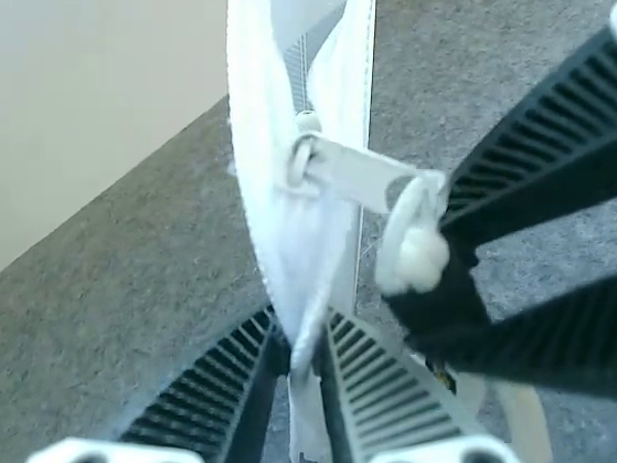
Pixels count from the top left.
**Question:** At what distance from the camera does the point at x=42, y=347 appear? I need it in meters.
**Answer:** 0.35

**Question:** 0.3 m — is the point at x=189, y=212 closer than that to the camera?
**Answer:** No

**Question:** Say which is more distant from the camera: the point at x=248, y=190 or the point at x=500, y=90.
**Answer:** point at x=500, y=90

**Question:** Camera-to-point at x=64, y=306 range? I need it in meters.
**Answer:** 0.37

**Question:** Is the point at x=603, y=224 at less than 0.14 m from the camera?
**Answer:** No

